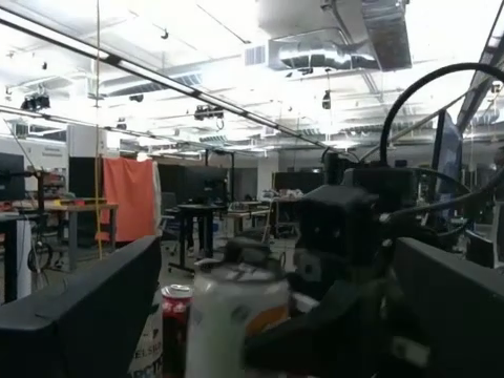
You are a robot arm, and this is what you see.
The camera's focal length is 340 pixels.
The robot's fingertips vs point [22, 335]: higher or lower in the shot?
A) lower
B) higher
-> B
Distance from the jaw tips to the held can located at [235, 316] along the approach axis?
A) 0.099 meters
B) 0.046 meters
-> B
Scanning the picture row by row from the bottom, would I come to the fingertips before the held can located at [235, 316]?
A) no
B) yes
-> A
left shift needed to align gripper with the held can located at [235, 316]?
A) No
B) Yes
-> B
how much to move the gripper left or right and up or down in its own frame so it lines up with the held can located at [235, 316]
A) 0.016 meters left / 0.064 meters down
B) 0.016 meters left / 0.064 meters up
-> A
